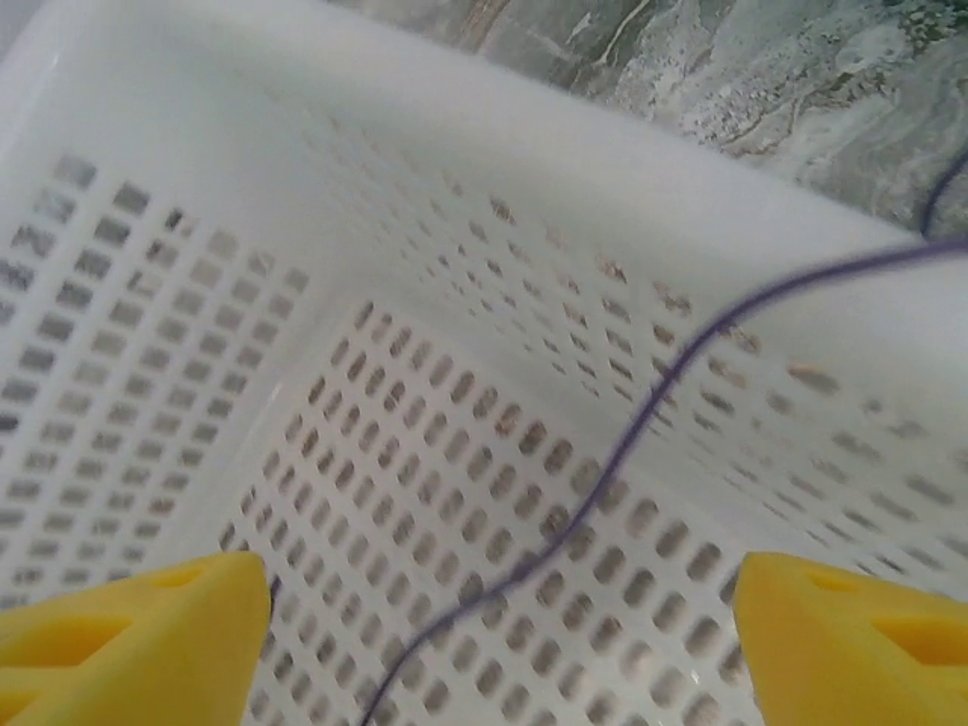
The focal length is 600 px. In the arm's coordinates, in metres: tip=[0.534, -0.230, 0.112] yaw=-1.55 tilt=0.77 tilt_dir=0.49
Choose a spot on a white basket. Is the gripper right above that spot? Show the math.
White basket: at (348, 288)
Going straight down, the gripper lands at: (612, 551)
Gap right in the image ≈ -0.088 m
Gap up in the image ≈ 0.086 m
Image right, in the arm's axes = (cos(yaw), sin(yaw)) = (cos(-1.55), sin(-1.55)) = (0.021, -1.000)
Image up, in the arm's axes = (-sin(yaw), cos(yaw)) = (1.000, 0.021)
Move = gap right × image right + gap up × image up = -0.088 × (0.021, -1.000) + 0.086 × (1.000, 0.021) = (0.084, 0.090) m
Target = tip + move = (0.534, -0.230) + (0.084, 0.090) = (0.618, -0.140) m
Length of the move = √(0.084² + 0.090²) = 0.123 m
Lined up (within 0.02 m)? 0.123 ≥ 0.02, so no
